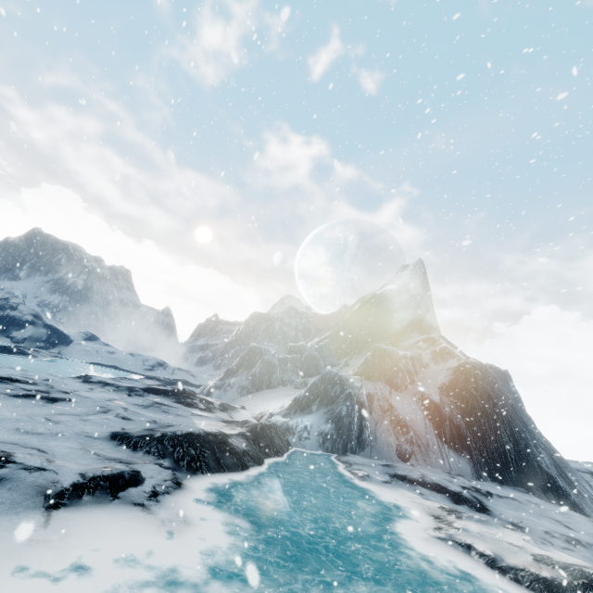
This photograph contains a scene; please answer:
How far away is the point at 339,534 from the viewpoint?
915 cm

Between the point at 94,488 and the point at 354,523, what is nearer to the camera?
the point at 94,488

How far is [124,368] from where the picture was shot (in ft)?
157

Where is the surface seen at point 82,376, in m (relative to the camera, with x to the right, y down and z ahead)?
(-16.94, 6.36, 23.52)

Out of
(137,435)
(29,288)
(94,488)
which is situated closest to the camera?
(94,488)

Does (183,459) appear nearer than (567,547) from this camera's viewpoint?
Yes

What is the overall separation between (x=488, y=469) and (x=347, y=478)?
14859mm

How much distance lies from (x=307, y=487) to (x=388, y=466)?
7687mm

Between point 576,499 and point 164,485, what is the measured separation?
2891cm

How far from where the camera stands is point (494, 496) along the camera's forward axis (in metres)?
17.6

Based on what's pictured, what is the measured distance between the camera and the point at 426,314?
157 feet

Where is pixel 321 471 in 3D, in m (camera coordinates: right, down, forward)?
(1.38, 9.46, 16.06)

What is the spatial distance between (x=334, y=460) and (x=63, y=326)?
87.4m

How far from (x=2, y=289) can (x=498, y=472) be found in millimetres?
102788

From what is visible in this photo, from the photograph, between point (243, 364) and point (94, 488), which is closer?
point (94, 488)

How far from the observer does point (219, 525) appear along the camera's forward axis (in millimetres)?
7531

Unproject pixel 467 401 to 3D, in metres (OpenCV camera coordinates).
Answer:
(15.72, 9.67, 27.27)

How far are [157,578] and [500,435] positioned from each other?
28.5 m

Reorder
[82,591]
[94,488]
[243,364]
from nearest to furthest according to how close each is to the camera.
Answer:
[82,591] < [94,488] < [243,364]

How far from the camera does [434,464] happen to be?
70.5 feet

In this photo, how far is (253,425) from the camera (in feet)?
55.7

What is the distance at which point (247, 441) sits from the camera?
15031mm

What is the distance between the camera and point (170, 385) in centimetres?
3594
